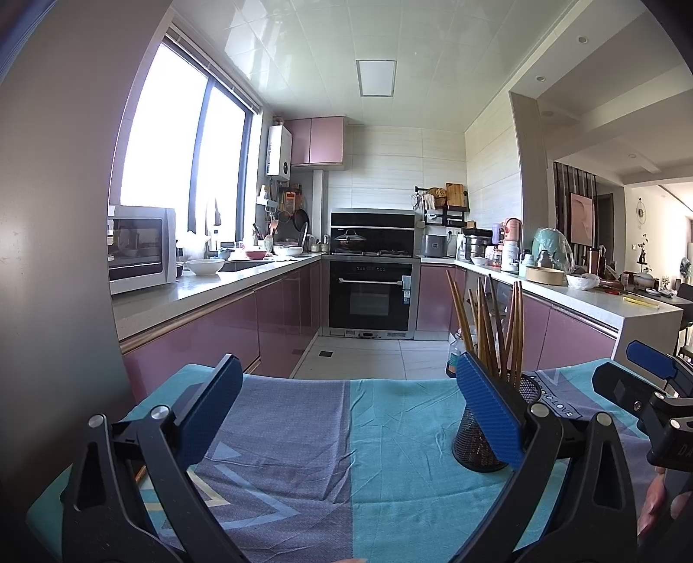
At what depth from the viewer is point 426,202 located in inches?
105.51

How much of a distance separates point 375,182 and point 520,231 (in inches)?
65.50

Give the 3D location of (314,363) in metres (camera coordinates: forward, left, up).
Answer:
(1.961, 0.254, -0.642)

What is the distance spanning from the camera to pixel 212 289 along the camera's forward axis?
76.2 centimetres

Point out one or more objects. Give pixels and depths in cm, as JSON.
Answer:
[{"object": "striped cloth", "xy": [390, 468], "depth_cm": 23.1}]

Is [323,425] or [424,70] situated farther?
[424,70]

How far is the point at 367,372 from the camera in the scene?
1.833m

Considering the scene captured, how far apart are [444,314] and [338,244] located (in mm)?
1205

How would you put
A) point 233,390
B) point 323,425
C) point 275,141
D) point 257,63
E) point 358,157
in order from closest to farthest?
point 233,390 → point 323,425 → point 257,63 → point 275,141 → point 358,157

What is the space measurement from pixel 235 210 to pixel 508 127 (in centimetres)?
239.8

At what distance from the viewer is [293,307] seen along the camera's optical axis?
1.667 meters

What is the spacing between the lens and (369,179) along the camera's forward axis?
2.759 meters

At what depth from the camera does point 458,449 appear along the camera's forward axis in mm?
250

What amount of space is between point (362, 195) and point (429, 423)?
8.928 ft

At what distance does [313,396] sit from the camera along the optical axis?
36.2 centimetres

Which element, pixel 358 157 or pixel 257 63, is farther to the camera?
pixel 358 157

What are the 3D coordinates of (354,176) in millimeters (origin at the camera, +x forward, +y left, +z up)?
(2768, -77, 1122)

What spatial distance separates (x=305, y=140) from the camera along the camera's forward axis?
8.199 ft
